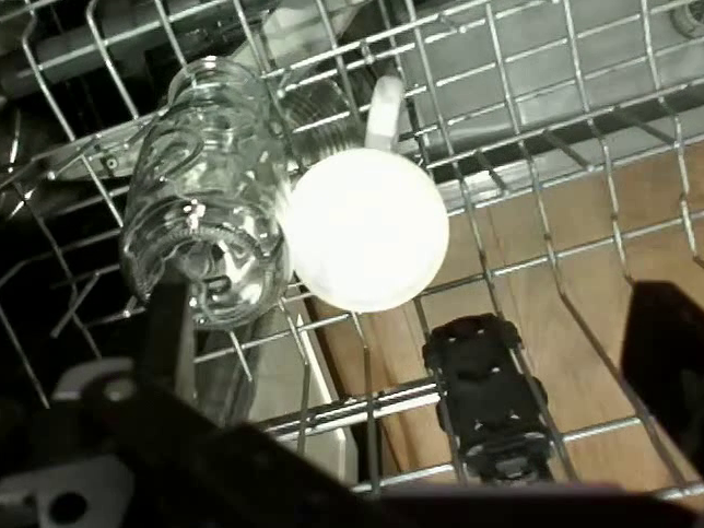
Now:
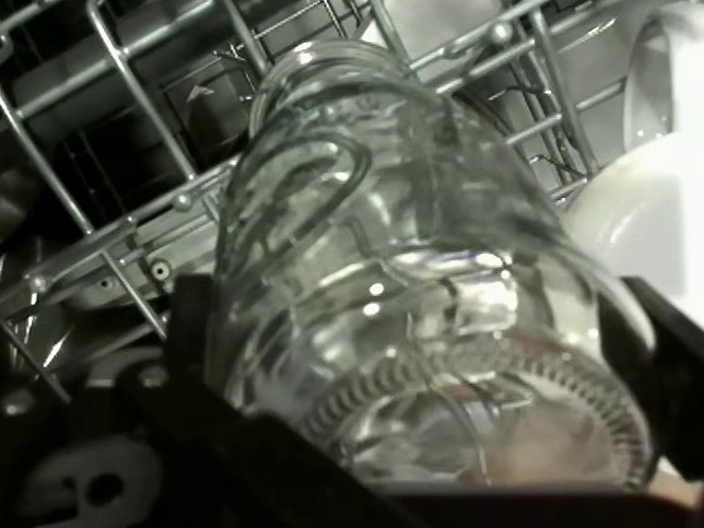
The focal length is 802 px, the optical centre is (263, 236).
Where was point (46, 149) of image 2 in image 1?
[52, 87]
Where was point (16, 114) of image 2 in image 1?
[38, 67]
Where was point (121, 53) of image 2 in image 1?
[103, 42]
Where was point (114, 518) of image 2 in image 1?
on the gripper
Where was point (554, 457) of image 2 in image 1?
[250, 275]
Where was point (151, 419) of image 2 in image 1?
on the gripper
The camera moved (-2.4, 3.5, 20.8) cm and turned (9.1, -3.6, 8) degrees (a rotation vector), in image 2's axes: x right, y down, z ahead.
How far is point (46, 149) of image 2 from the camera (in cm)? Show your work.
In image 1: (52, 87)
Lens distortion: small
With the camera's turn undone = (52, 87) rotated by (-9.1, 3.6, -8) degrees = (98, 243)
Shift in y = 243 − 149 = 94 px
Pixels from centre = 243 − 236 = 7 px
Depth = (focal length × move down − pixels from centre × move ahead) / shift = (802 × 3.5 − 7 × 20.8) / 94 = (2807 − 145.6) / 94 = 2661.4 / 94 = 28.3 cm
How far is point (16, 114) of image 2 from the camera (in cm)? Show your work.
In image 1: (38, 67)
Lens distortion: small
With the camera's turn undone = (38, 67) rotated by (-9.1, 3.6, -8) degrees = (83, 226)
Shift in y = 226 − 114 = 112 px
Pixels from centre = 226 − 236 = -10 px
Depth = (focal length × move down − pixels from centre × move ahead) / shift = (802 × 3.5 − (-10) × 20.8) / 112 = (2807 − (-208)) / 112 = 3015 / 112 = 26.9 cm
